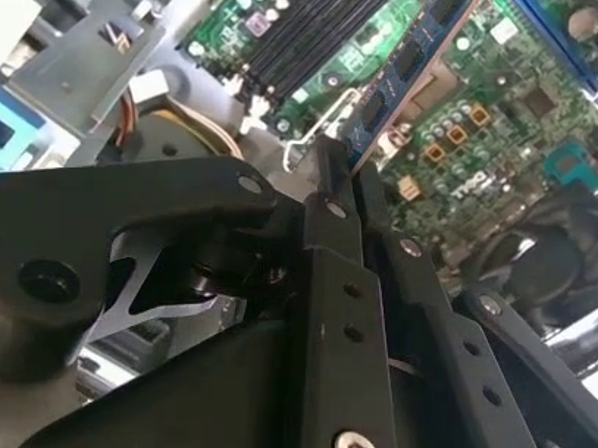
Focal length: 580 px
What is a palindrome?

A palindrome is a word or phrase that reads the same forwards and backwards.

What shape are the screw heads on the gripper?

Round

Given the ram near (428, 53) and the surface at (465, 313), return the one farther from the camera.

ram near (428, 53)

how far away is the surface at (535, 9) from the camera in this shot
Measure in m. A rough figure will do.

0.32

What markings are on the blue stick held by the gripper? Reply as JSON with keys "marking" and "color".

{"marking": "row of rectangular chips", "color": "black"}

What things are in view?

Black gripper, green circuit board, memory stick, wires, screws

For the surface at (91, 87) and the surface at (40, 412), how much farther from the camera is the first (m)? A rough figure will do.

0.18

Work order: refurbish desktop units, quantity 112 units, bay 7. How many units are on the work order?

112 units

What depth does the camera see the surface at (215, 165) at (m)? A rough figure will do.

0.11

